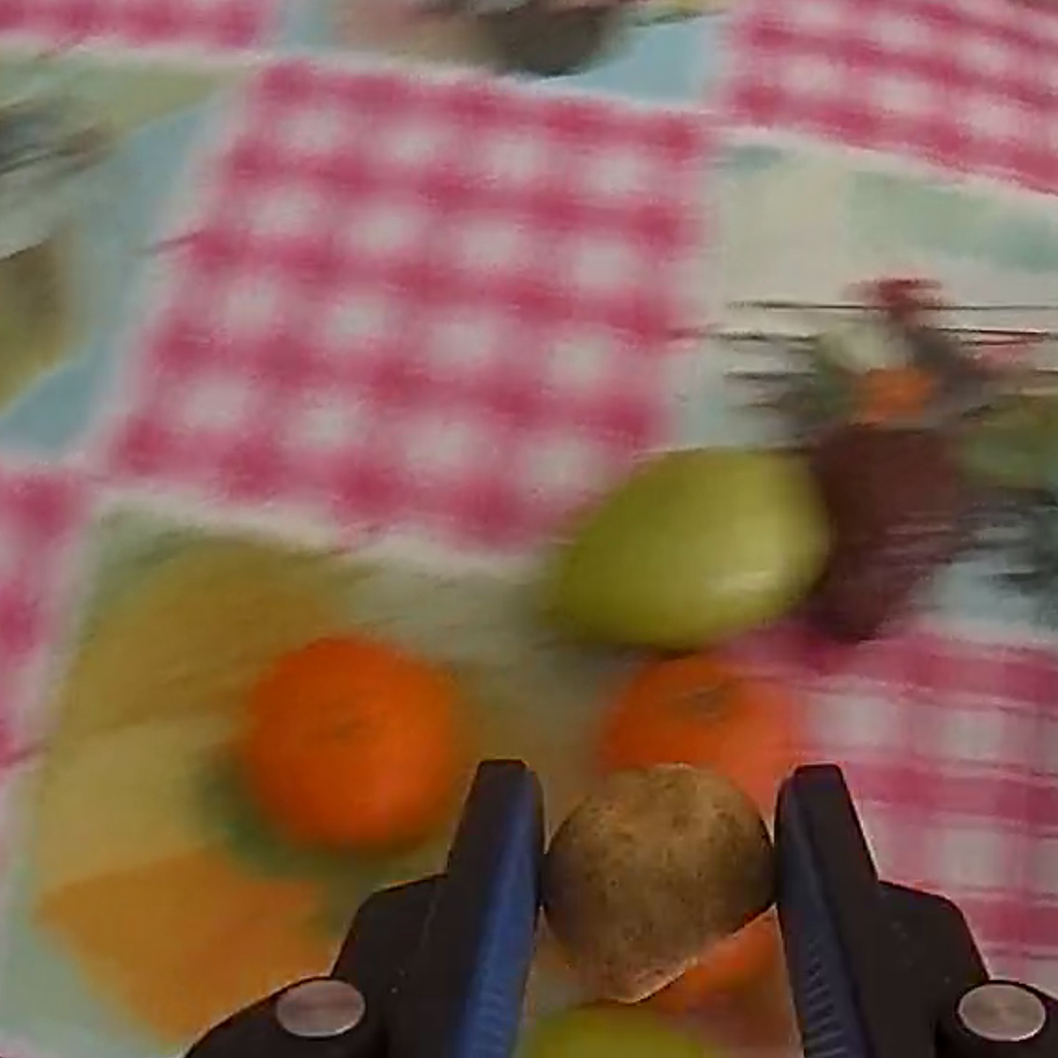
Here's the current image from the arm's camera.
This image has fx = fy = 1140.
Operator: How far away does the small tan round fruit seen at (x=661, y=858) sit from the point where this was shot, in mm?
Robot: 114 mm
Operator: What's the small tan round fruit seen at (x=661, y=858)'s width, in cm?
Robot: 2.5 cm
